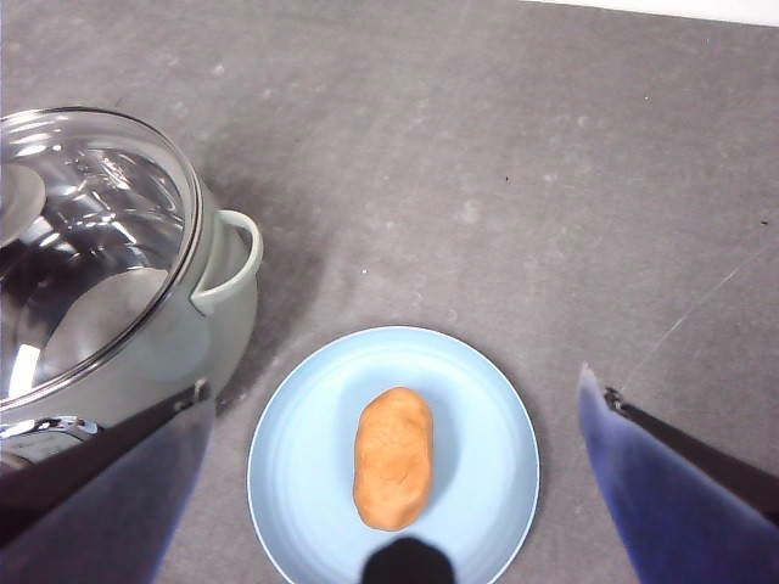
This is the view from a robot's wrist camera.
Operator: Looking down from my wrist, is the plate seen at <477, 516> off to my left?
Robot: no
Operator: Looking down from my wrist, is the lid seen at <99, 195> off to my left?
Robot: yes
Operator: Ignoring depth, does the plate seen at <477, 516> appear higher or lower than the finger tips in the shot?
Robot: lower
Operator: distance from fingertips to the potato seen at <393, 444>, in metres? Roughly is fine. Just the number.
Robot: 0.22
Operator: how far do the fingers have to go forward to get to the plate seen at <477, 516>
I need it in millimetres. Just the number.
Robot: 176
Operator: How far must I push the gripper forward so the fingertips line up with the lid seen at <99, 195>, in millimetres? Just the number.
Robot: 312
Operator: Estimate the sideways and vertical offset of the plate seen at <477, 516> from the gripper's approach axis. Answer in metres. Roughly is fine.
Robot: right: 0.05; down: 0.20
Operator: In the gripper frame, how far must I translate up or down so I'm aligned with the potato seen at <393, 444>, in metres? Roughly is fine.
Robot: down: 0.14
